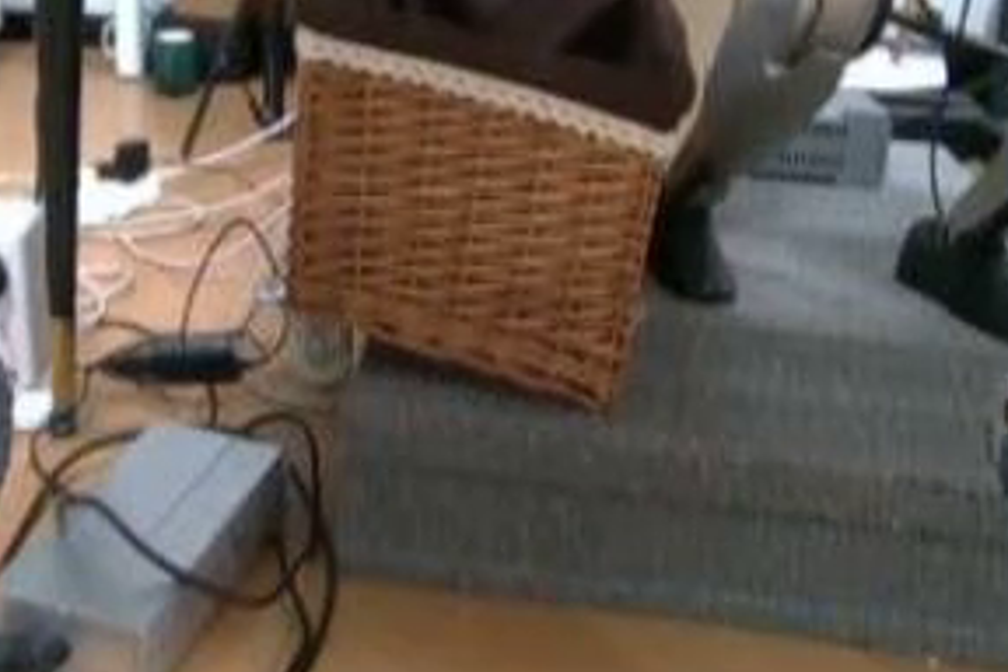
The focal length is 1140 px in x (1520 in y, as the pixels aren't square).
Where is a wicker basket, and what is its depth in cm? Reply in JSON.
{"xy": [491, 183], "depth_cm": 90.8}
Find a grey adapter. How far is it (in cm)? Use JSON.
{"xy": [187, 495], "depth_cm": 94.0}
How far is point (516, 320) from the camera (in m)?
0.940
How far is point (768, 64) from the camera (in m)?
1.005
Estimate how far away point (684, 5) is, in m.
1.272
